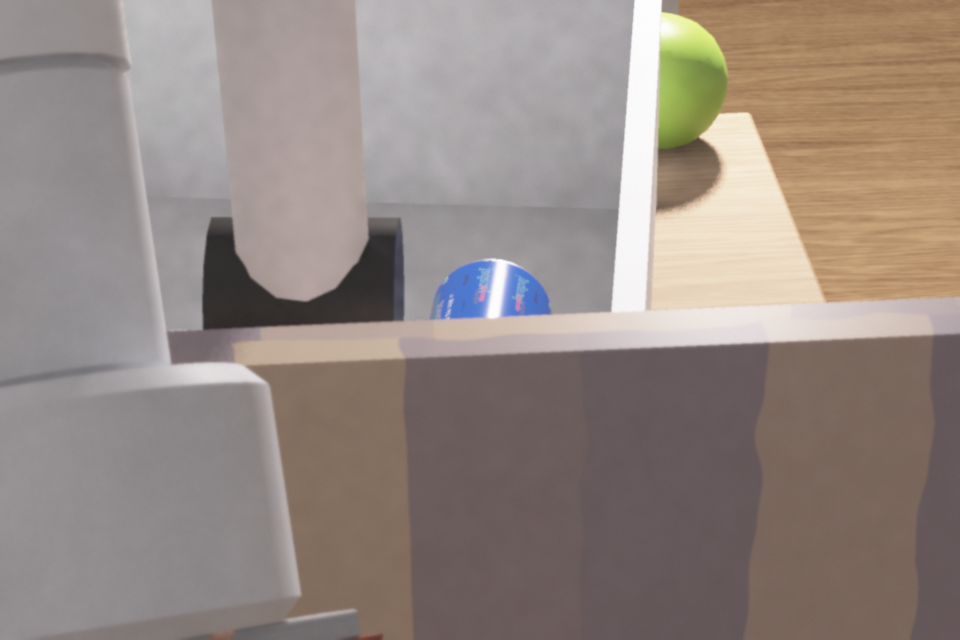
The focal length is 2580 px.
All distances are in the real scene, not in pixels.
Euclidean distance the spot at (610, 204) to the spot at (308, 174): 20.7in.
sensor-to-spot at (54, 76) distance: 20.3in.
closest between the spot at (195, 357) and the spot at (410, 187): The spot at (195, 357).
